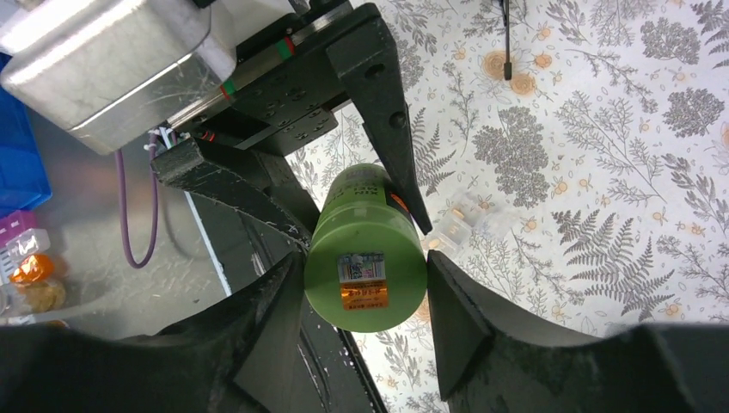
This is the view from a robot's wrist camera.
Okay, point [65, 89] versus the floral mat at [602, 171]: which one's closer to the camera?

Point [65, 89] is closer to the camera.

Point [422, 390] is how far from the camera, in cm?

47.1 cm, roughly.

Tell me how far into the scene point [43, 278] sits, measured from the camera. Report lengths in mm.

It's 592 mm away.

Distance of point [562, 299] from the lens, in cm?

It's roughly 44.7 cm from the lens.

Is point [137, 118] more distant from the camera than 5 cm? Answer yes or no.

yes

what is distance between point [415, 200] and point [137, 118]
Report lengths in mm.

Just about 133 mm.

